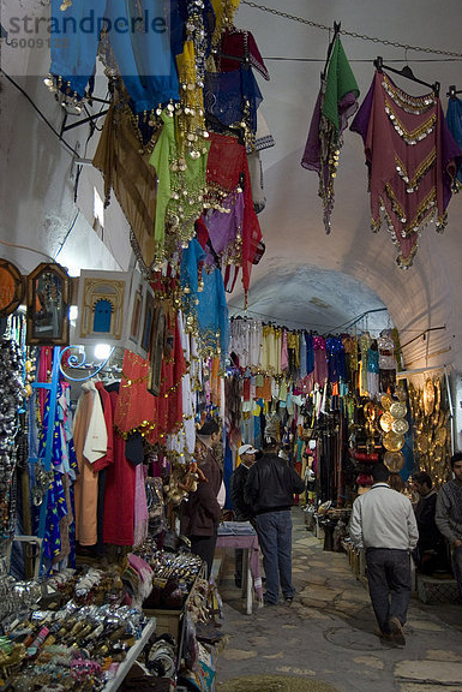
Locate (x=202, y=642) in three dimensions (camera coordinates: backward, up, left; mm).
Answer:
(-4019, -2038, 199)

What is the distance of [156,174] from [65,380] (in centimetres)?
142

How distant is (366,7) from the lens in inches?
222

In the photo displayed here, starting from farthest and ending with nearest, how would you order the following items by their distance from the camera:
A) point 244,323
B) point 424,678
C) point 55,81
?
point 244,323, point 424,678, point 55,81

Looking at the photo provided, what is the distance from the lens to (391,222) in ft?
17.0

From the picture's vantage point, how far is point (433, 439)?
875 cm

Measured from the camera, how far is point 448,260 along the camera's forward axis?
7907 millimetres

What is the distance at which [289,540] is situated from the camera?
6.59m

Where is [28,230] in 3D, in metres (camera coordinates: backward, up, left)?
(-3.06, 0.61, 1.06)

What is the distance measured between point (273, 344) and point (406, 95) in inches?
232

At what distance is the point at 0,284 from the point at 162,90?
1.06 metres

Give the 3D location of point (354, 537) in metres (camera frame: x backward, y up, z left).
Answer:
(-5.65, -1.85, -1.20)

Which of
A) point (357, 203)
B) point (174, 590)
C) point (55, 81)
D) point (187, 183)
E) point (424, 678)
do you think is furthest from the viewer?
point (357, 203)

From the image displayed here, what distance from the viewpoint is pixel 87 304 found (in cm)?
277

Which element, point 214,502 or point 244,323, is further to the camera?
point 244,323

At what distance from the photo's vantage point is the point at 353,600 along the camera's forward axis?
6.95 metres

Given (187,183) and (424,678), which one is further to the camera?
(424,678)

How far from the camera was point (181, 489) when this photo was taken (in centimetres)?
502

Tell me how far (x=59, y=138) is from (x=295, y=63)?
3.84 m

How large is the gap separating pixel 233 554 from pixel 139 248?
668 cm

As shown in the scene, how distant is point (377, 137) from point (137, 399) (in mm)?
3037

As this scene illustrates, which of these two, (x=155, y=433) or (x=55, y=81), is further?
(x=155, y=433)

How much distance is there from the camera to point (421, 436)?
9.22 metres
